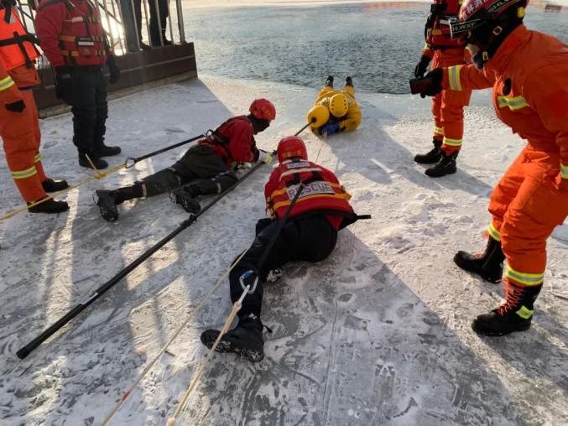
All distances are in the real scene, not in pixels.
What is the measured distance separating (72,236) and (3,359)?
1.19 meters

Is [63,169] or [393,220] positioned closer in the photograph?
[393,220]

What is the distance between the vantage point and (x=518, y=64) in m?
1.72

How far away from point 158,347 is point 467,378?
1.58m

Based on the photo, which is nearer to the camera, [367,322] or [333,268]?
[367,322]

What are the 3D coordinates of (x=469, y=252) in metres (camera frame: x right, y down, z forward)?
(1.33, 0.29, 2.78)

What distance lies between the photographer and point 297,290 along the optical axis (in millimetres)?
2465

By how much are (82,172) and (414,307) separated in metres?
3.62

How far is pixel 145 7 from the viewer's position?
754cm

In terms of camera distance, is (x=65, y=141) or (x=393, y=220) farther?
(x=65, y=141)

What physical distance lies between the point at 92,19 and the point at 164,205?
7.01 feet

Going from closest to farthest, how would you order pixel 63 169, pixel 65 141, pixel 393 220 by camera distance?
pixel 393 220 → pixel 63 169 → pixel 65 141

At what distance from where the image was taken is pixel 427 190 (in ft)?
12.0

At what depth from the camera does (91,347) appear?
2076mm

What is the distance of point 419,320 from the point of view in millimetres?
2217

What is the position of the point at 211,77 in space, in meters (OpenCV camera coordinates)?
(-1.61, -3.02, 8.65)

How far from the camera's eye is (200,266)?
8.87 feet

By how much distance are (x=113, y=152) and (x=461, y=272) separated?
4.03m

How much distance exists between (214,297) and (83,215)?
1.66 m

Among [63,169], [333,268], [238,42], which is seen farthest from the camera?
[238,42]

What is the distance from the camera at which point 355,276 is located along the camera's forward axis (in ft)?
8.45

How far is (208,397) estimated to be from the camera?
5.96 ft

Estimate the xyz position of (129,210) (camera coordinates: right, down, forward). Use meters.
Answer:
(-1.36, -0.02, 3.40)
